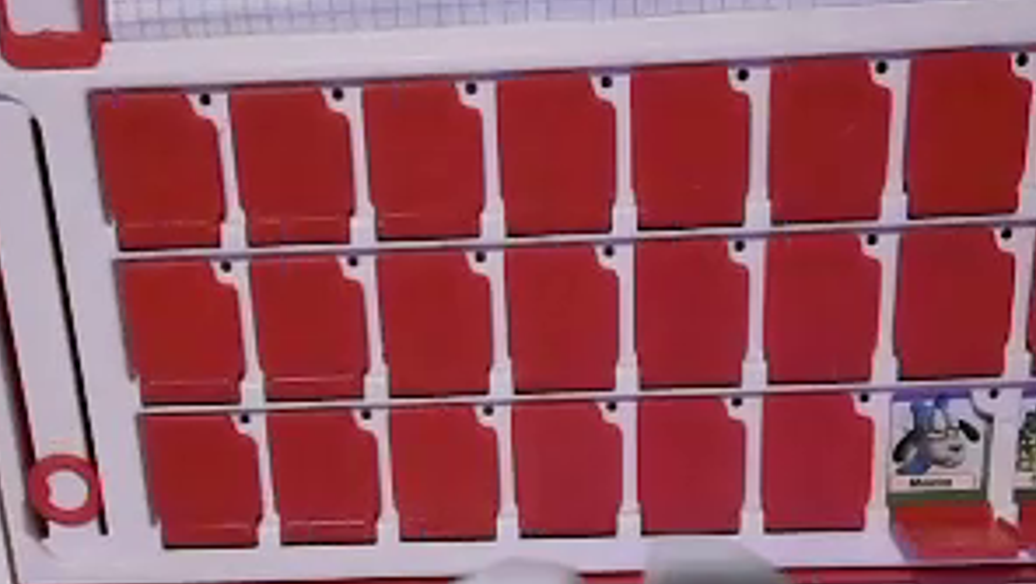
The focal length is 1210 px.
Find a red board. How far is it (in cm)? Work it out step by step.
Location: (148, 134)
Opposite edges: (157, 92), (157, 246)
Span in the image = 246 − 92 = 154 px
True span ≈ 3.5 cm
Depth = focal length × true span / span in the image = 1210 × 3.5 / 154 = 27.5 cm
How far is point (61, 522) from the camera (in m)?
0.314
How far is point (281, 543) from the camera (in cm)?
31.4
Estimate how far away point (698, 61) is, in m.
0.275
